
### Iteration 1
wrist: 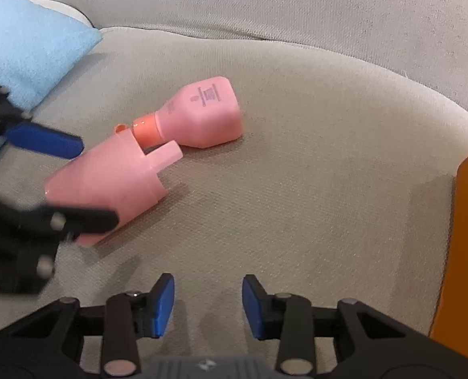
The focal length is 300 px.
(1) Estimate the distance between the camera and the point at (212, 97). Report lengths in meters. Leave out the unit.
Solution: 0.203

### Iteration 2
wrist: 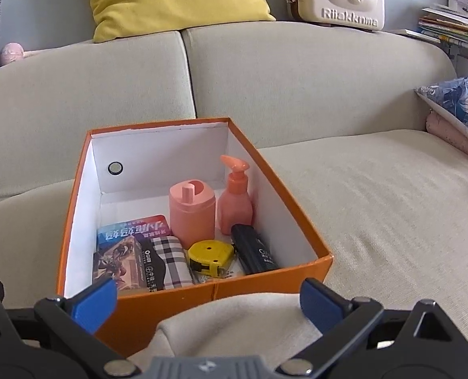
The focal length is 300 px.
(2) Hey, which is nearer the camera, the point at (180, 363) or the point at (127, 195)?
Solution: point at (180, 363)
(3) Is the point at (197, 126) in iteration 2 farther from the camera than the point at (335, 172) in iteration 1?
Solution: yes
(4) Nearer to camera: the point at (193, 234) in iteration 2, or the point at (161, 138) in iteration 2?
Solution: point at (193, 234) in iteration 2
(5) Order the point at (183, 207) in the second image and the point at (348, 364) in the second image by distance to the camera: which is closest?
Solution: point at (348, 364) in the second image
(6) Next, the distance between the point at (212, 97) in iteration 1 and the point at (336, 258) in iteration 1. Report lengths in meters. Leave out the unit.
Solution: 0.137
